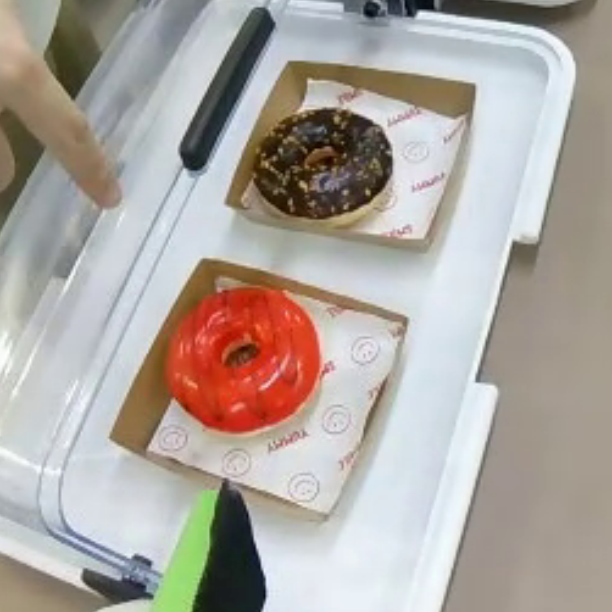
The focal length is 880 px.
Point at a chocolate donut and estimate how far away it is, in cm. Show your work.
Location: (327, 162)
Endpoints: (254, 165), (391, 165)
Span in the image = 391 - 254 = 137 px
Real span: about 9.0 cm
Depth = focal length * real span / span in the image = 880 * 9.0 / 137 = 57.8 cm
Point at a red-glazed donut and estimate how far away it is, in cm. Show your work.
Location: (247, 349)
Endpoints: (167, 360), (320, 360)
Span in the image = 320 - 167 = 153 px
Real span: about 9.1 cm
Depth = focal length * real span / span in the image = 880 * 9.1 / 153 = 52.3 cm
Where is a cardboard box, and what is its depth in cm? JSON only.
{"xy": [447, 96], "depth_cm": 61.0}
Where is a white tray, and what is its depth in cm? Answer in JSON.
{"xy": [359, 576], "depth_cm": 45.5}
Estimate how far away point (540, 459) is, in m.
0.49
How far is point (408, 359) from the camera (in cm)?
52.7
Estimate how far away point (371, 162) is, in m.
0.57
